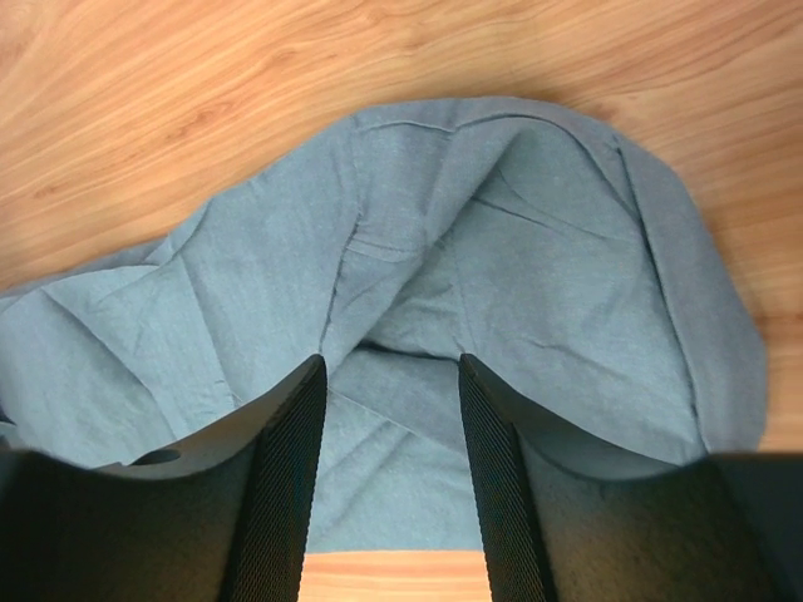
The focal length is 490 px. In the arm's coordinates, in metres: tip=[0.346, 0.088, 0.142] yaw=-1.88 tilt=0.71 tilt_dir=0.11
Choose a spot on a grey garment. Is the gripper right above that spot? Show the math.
Grey garment: at (503, 231)
Going straight down, the gripper lands at: (459, 298)
Gap right in the picture ≈ 0.020 m
Gap up in the picture ≈ 0.034 m
Picture right, in the arm's axes = (cos(yaw), sin(yaw)) = (cos(-1.88), sin(-1.88)) = (-0.304, -0.953)
Picture up, in the arm's axes = (-sin(yaw), cos(yaw)) = (0.953, -0.304)
Move = gap right × picture right + gap up × picture up = 0.020 × (-0.304, -0.953) + 0.034 × (0.953, -0.304) = (0.026, -0.029) m
Goal = tip + move = (0.346, 0.088) + (0.026, -0.029) = (0.372, 0.059) m
Distance to move = √(0.026² + (-0.029)²) = 0.039 m
Lined up (within 0.02 m)? 0.039 ≥ 0.02, so no
